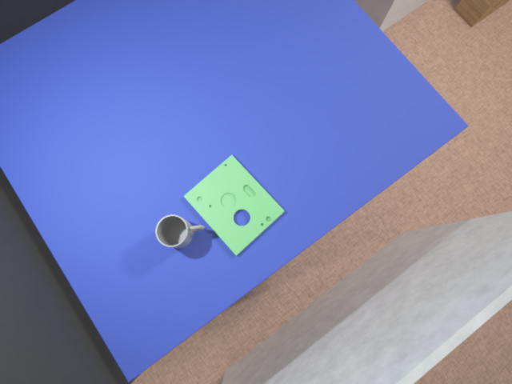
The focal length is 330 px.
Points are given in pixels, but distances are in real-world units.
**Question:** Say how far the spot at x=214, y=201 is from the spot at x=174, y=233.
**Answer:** around 5 inches

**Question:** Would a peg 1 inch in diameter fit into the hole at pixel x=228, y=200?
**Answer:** yes

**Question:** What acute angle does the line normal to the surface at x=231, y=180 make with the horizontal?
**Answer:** around 90 deg

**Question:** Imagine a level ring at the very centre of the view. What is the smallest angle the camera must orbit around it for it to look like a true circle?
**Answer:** around 12 deg

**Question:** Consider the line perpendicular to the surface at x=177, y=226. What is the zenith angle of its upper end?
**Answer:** around 0 deg

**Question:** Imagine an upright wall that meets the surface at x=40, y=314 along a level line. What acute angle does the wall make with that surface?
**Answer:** around 0 deg

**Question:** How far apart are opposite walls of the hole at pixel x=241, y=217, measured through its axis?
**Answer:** around 2 inches

